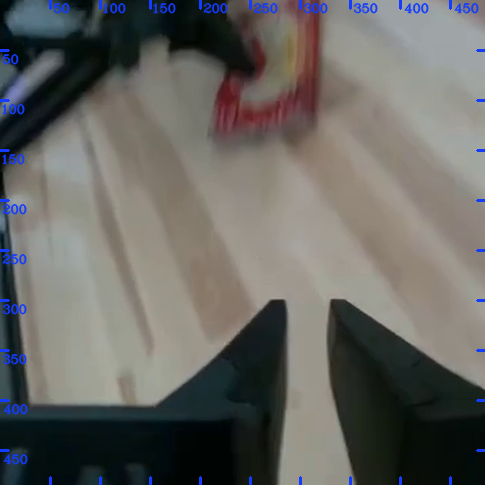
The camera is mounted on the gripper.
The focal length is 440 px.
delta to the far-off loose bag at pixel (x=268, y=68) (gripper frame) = 1 cm left, 7 cm up, 36 cm forward
